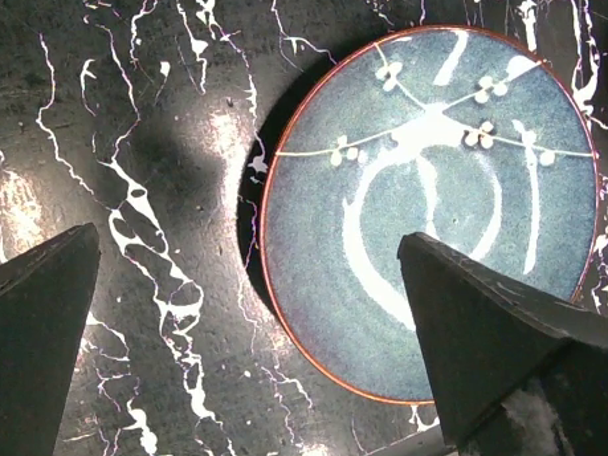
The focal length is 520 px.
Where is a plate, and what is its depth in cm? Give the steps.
Pixel: (444, 134)
Opposite edges: (277, 311), (568, 96)
Apparent size = √((568 - 277)² + (311 - 96)²) = 362 px
True size ≈ 20.6 cm
Distance = focal length × true size / apparent size = 520 × 20.6 / 362 = 29.6 cm
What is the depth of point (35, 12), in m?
0.247
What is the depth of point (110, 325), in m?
0.272
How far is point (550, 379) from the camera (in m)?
0.075
